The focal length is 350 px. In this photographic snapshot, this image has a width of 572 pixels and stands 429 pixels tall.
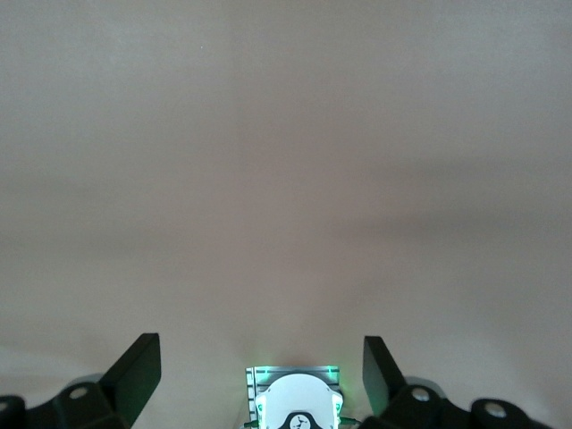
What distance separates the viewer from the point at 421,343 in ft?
2.272

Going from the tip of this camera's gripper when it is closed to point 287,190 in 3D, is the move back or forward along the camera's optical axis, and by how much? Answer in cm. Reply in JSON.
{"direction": "forward", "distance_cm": 42.0}

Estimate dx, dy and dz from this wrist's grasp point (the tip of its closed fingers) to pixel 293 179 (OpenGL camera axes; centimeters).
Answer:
(2.0, 12.1, -41.3)

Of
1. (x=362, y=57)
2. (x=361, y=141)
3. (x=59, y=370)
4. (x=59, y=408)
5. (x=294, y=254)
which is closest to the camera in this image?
(x=59, y=408)

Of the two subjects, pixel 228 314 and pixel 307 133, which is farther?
pixel 228 314

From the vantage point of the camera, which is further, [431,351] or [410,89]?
[431,351]

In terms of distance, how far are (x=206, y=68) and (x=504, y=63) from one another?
446mm

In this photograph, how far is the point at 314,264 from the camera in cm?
63.2

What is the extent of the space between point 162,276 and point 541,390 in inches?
32.36

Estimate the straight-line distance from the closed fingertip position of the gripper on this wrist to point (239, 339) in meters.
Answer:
0.569

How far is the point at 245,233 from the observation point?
613 mm

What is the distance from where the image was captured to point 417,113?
53.9cm

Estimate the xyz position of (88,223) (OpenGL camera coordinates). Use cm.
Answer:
(-35.3, -1.4, -60.8)

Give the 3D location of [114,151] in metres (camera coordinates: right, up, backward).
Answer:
(-0.284, 0.106, -0.563)

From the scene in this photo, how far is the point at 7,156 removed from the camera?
56.7cm

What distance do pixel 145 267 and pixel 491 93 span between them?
0.653 meters

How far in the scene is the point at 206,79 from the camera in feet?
1.714

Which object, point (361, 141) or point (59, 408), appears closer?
point (59, 408)

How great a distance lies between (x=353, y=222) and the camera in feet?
1.980

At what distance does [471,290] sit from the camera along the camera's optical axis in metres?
0.648

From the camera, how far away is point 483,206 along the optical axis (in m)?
0.591

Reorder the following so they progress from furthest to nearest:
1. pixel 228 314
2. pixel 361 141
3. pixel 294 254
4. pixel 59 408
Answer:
1. pixel 228 314
2. pixel 294 254
3. pixel 361 141
4. pixel 59 408

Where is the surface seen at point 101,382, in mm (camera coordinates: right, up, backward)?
(-62, -55, -114)

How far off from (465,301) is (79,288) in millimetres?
738

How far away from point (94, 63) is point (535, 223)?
30.40 inches

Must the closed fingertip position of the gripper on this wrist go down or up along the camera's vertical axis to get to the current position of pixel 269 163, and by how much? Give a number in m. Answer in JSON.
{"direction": "up", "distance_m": 0.146}

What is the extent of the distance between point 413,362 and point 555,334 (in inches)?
11.13
